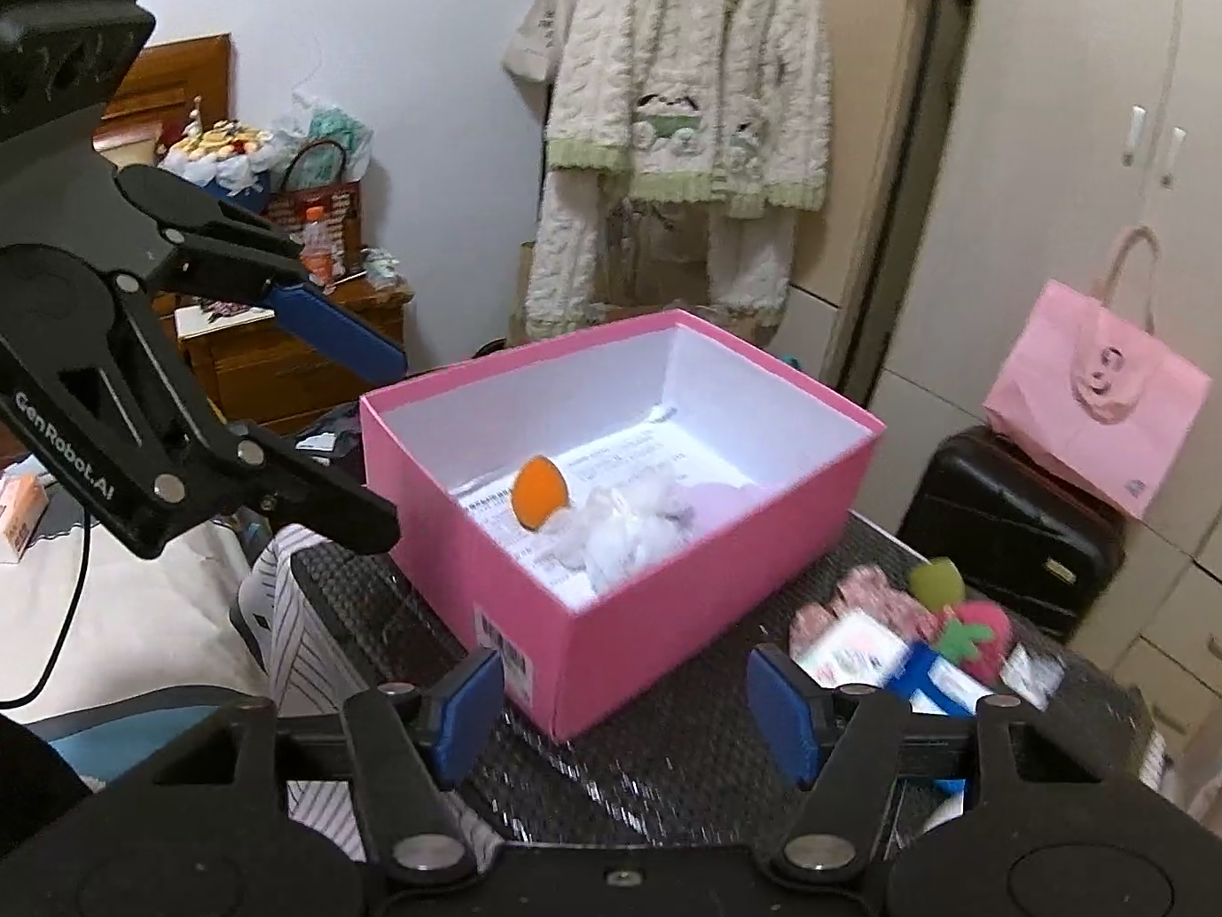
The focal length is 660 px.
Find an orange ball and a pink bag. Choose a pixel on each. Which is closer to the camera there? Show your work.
Orange ball: at (541, 488), depth ≈ 44.2 cm
Pink bag: at (1092, 395), depth ≈ 80.4 cm
Comparison: 44.2 < 80.4
Answer: orange ball
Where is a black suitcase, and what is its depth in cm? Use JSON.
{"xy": [1029, 540], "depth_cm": 86.4}
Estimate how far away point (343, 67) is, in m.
1.107
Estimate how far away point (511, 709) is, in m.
0.352
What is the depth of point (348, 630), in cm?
37.3
